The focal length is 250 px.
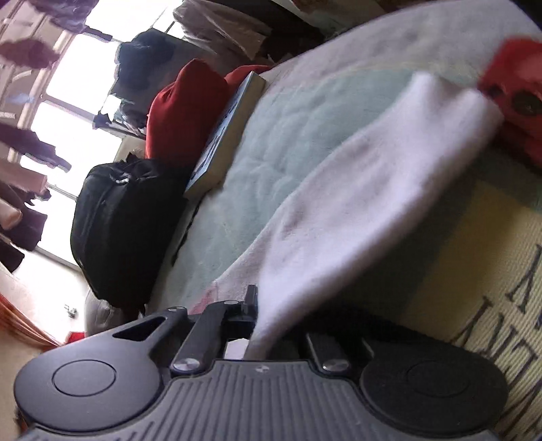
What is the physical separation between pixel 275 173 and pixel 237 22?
60.36 inches

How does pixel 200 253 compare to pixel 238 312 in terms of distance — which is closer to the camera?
pixel 238 312

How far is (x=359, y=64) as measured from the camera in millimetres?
160

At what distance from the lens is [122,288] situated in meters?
0.487

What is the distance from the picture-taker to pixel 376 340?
6.4 centimetres

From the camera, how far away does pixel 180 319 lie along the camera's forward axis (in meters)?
0.078

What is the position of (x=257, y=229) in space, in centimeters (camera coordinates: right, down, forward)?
(-0.5, -0.3, 19.4)

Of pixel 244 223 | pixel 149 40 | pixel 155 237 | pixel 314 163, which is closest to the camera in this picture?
pixel 314 163

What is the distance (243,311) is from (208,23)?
175.4 centimetres

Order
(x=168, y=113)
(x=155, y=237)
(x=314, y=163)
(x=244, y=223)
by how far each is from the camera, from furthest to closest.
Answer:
1. (x=168, y=113)
2. (x=155, y=237)
3. (x=244, y=223)
4. (x=314, y=163)

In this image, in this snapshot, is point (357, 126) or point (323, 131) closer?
point (357, 126)

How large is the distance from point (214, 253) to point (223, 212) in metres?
0.057

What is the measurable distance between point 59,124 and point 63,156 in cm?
33.2

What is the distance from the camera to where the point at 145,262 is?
0.514 meters

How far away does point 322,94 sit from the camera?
0.193 metres

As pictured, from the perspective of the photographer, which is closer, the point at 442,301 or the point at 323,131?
the point at 442,301

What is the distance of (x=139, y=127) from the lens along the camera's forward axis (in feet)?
4.402

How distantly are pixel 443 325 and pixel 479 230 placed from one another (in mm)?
33

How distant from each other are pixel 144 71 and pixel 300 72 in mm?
1421

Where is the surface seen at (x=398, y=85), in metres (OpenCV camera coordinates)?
(0.077, -0.084, 0.110)

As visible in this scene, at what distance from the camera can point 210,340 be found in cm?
6.7

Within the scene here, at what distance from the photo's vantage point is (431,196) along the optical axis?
0.234ft

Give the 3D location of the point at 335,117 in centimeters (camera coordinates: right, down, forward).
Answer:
(5.0, -8.1, 15.8)
